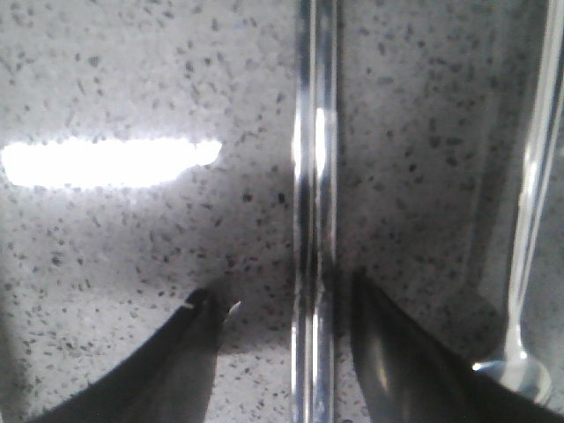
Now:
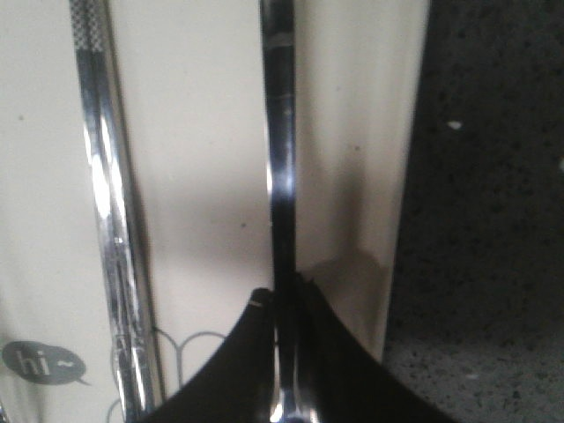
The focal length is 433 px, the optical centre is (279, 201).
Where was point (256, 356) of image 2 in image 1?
on the gripper
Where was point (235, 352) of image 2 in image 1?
on the gripper
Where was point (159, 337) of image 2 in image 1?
out of view
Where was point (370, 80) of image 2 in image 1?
out of view
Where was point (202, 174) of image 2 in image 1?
out of view
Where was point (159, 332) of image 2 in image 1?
out of view
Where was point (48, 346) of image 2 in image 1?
out of view
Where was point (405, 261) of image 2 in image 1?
out of view
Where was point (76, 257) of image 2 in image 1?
out of view
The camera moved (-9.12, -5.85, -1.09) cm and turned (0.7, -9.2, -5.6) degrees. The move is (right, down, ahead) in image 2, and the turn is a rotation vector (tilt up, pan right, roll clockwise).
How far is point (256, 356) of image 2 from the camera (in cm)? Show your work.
Match in image 1: it moves with the camera, so can't triangulate
Depth ≈ 8.1 cm
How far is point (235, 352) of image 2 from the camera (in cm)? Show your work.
Match in image 1: it moves with the camera, so can't triangulate
Depth ≈ 8.2 cm
